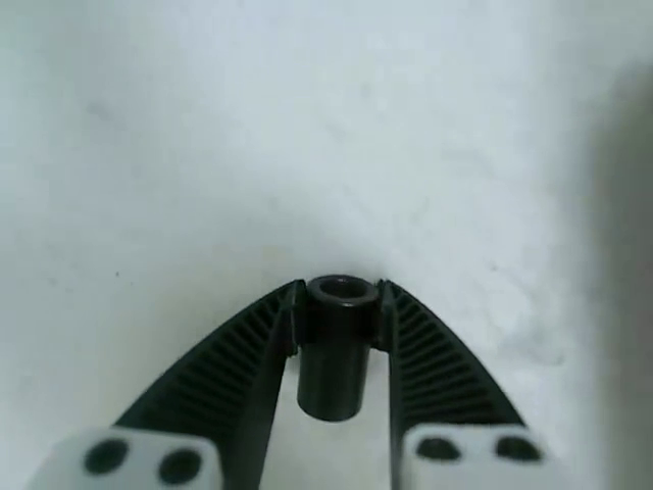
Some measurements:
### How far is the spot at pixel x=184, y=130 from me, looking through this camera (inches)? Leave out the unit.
6

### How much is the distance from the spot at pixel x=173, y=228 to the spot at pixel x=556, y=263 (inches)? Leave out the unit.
5

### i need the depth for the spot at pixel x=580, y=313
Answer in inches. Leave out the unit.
6

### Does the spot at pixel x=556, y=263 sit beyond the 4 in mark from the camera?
yes

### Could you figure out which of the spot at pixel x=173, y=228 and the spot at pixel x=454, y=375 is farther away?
spot at pixel x=173, y=228

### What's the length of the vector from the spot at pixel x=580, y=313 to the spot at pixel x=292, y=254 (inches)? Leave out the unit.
4

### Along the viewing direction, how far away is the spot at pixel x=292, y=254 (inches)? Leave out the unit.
6

